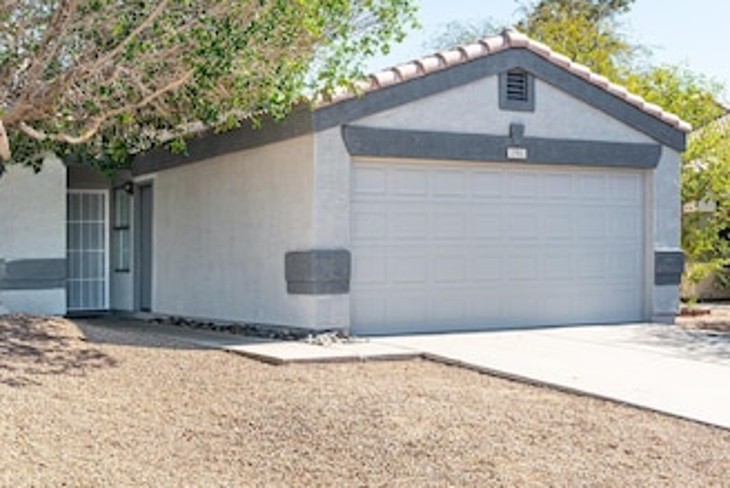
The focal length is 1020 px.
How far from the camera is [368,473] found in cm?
627

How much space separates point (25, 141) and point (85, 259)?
13.1ft

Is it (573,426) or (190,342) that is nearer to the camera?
(573,426)

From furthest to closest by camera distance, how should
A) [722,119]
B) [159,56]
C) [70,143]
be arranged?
[722,119]
[70,143]
[159,56]

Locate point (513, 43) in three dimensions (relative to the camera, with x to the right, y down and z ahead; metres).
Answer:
(1.98, -2.69, 14.13)

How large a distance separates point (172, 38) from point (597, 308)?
24.9 ft

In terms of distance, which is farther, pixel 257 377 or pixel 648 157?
pixel 648 157

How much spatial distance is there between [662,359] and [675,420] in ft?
10.9

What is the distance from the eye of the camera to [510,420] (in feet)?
25.9

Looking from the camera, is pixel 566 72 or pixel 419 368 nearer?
pixel 419 368

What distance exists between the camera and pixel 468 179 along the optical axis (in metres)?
14.0

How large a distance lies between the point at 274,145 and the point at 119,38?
3.19 metres

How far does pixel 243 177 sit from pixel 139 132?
165cm

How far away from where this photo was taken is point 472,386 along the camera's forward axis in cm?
937

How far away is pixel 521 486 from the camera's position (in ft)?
20.2

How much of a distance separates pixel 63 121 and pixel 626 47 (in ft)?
69.5

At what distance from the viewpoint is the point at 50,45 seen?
1094 centimetres

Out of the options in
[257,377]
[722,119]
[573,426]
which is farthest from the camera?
[722,119]

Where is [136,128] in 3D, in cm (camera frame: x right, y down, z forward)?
(-303, -153, 1349)

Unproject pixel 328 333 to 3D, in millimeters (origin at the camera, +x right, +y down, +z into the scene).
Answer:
(-458, 1104, 12552)

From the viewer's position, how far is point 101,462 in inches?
244

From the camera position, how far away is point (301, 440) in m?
6.96

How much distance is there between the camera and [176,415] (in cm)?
754
